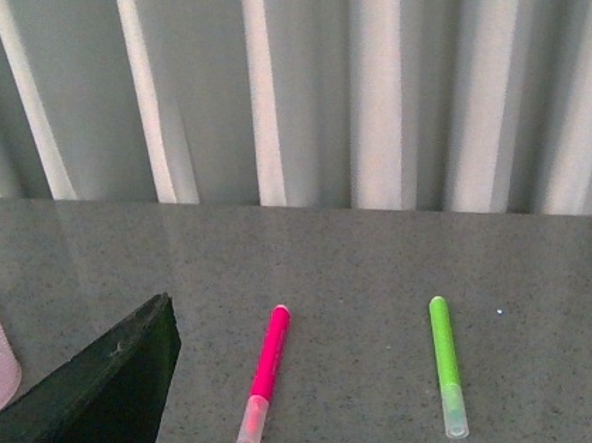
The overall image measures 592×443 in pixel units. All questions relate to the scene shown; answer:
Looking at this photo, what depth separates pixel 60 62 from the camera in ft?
2.033

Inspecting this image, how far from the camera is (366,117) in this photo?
603 millimetres

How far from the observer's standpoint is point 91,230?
651 mm

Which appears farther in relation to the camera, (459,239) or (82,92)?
(82,92)

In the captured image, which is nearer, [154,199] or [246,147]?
[246,147]

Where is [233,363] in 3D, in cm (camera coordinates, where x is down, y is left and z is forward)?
(11.3, 4.8, 46.4)

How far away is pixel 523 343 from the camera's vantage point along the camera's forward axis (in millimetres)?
455

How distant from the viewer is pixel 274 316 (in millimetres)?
488

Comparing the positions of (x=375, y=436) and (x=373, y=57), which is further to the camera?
(x=373, y=57)

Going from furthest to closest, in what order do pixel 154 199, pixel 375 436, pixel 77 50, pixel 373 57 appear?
pixel 154 199 > pixel 77 50 > pixel 373 57 > pixel 375 436

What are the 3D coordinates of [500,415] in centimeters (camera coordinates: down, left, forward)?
(14.0, -14.7, 39.9)

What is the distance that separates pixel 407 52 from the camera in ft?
1.795

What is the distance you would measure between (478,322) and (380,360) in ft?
0.317

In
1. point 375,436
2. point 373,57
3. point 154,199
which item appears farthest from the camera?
point 154,199

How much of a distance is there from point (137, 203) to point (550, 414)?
503mm

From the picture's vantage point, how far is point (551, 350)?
17.58 inches

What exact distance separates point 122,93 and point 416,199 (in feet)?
1.200

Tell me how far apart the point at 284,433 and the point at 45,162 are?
45.9 centimetres

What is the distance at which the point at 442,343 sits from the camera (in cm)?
44.9

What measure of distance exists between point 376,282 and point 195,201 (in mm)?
270

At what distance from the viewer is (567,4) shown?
0.527 metres

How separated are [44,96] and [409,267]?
16.99 inches

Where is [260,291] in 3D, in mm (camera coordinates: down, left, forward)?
(65, 32, 542)
